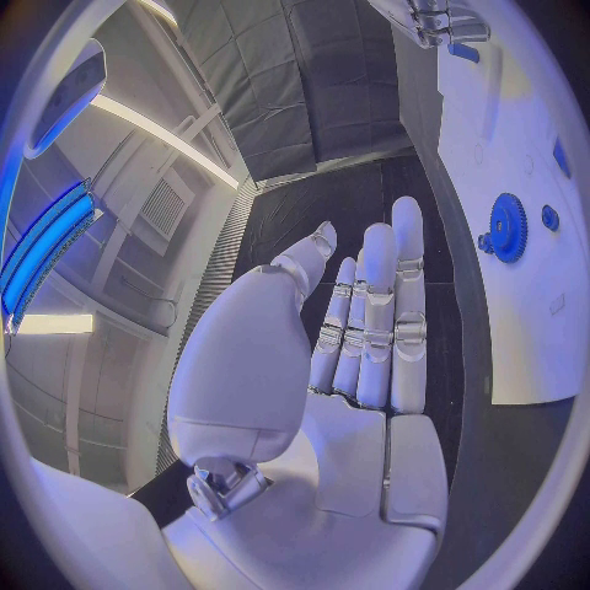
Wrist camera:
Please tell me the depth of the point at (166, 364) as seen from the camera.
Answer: Around 116.9 cm.
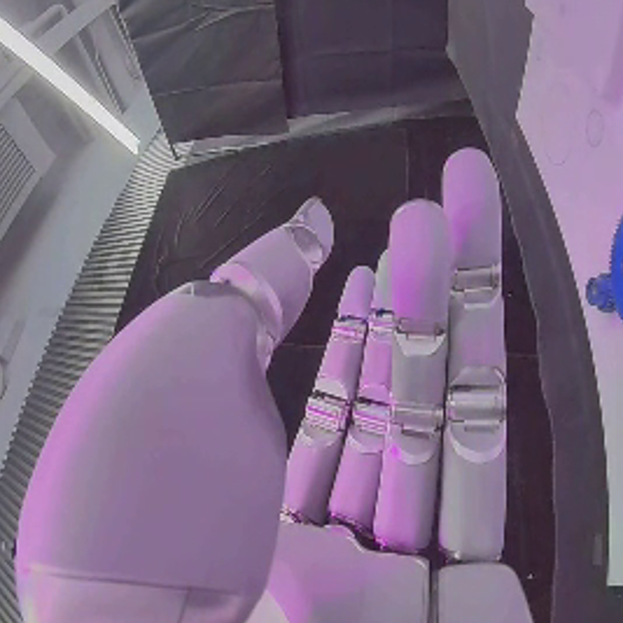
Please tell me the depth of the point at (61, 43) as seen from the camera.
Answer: Around 122.9 cm.
